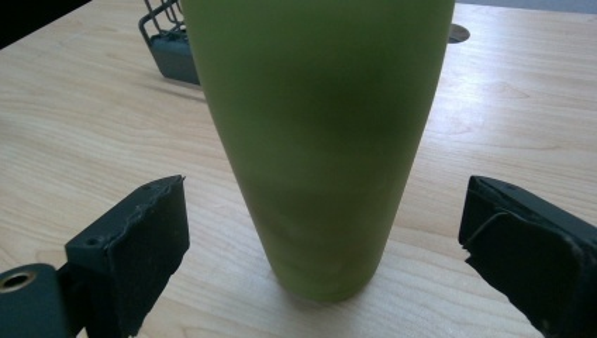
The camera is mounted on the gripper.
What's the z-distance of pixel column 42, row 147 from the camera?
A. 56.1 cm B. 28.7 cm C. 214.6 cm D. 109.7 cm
B
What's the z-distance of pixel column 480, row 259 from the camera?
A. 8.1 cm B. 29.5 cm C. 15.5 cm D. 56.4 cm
A
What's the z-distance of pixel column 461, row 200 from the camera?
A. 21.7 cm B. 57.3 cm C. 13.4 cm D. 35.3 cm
A
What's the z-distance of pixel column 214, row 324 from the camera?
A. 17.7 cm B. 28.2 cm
A
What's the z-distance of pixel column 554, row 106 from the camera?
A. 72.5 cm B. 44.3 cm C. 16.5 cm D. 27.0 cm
D
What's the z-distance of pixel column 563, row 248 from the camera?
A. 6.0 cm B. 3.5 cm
A
